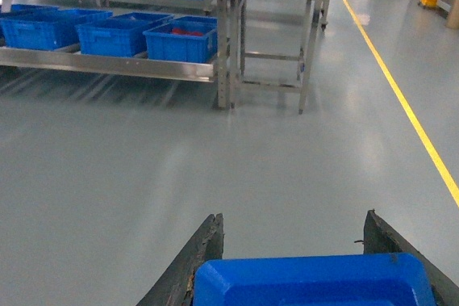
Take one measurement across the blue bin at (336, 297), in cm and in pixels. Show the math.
True size: about 4.7 cm
Endpoints: (194, 297), (432, 297)
Apparent size = 432 - 194 = 238 px
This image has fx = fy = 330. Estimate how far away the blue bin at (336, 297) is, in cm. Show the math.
Depth = focal length * true size / apparent size = 330 * 4.7 / 238 = 6.5 cm
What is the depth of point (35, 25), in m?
1.881
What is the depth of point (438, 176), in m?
1.770
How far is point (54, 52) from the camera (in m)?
1.882
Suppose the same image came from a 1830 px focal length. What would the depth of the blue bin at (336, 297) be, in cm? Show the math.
Depth = focal length * true size / apparent size = 1830 * 4.7 / 238 = 36.1 cm
